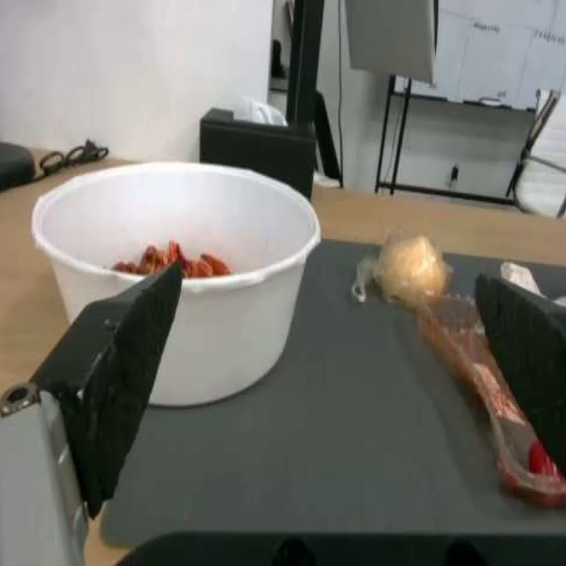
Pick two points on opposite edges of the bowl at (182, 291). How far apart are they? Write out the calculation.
True span ≈ 22.3 cm
Opposite edges: (168, 163), (195, 403)
Span in pixels = √((195 - 168)² + (403 - 163)²) = 242 px
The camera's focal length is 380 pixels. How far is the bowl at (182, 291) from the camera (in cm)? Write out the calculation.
Depth = focal length × true span / span in pixels = 380 × 22.3 / 242 = 35.0 cm
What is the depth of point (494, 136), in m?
3.066
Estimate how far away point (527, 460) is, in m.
0.276
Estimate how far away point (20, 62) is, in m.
0.714
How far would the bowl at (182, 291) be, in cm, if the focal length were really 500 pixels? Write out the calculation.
Depth = focal length × true span / span in pixels = 500 × 22.3 / 242 = 46.1 cm
